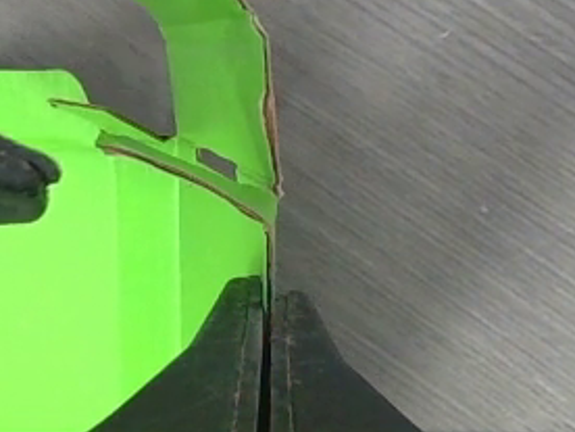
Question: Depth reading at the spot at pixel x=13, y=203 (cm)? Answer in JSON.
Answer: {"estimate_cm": 10.2}

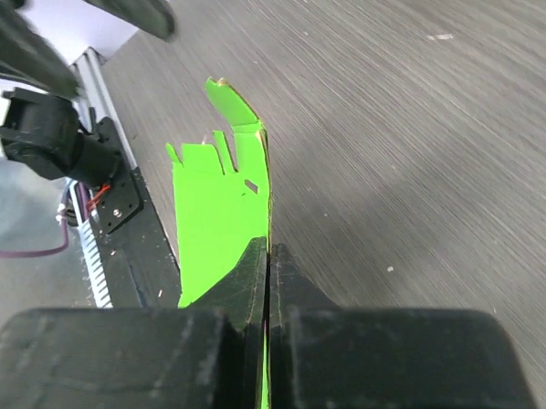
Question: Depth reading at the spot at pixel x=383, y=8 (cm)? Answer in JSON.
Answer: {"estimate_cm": 39.6}

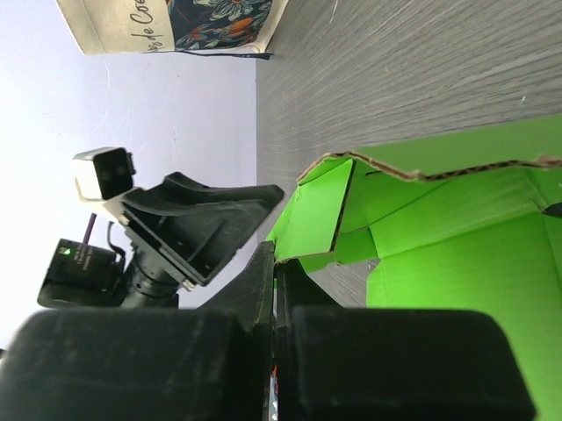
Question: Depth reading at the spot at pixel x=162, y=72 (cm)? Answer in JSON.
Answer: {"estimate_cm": 69.6}

